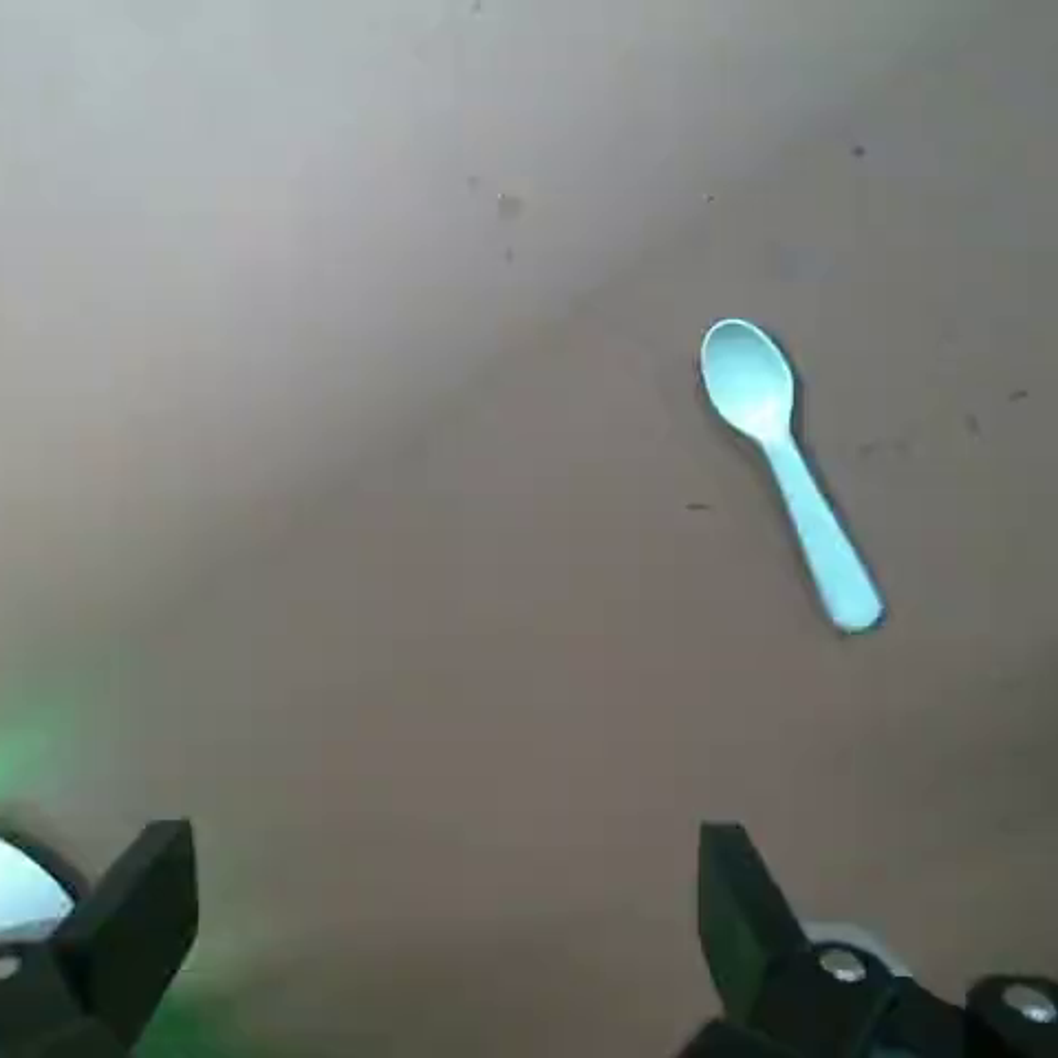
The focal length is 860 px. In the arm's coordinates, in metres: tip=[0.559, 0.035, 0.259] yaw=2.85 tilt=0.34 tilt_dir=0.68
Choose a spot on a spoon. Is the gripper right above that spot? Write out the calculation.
Spoon: pixel (746, 369)
Where the gripper would land: (592, 439)
Error right in the image ≈ 0.064 m
Error up in the image ≈ 0.035 m
Image right, in the arm's axes = (cos(yaw), sin(yaw)) = (cos(2.85), sin(2.85)) = (-0.958, 0.287)
Image up, in the arm's axes = (-sin(yaw), cos(yaw)) = (-0.287, -0.958)
Move = error right * image right + error up * image up = 0.064 * (-0.958, 0.287) + 0.035 * (-0.287, -0.958) = (-0.071, -0.015) m
New position = tip + move = (0.559, 0.035) + (-0.071, -0.015) = (0.488, 0.020) m
Length of the move = sqrt((-0.071)^2 + (-0.015)^2) = 0.073 m
Lined up (within 0.02 m)? 0.073 >= 0.02, so no
